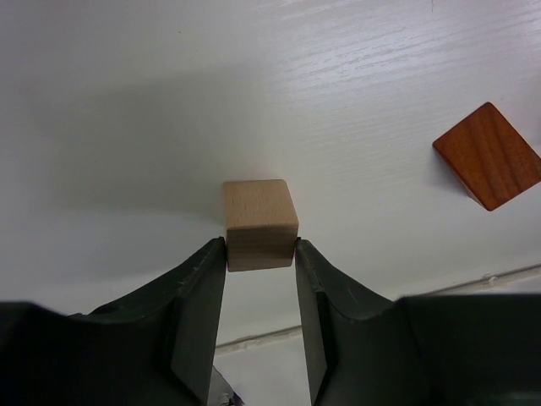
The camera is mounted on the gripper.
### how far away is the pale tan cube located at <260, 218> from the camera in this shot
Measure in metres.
0.135

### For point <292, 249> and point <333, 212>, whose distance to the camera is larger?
point <333, 212>

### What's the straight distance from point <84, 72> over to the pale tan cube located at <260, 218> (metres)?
0.081

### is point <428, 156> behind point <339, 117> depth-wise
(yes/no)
Yes.

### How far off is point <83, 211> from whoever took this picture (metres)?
0.149

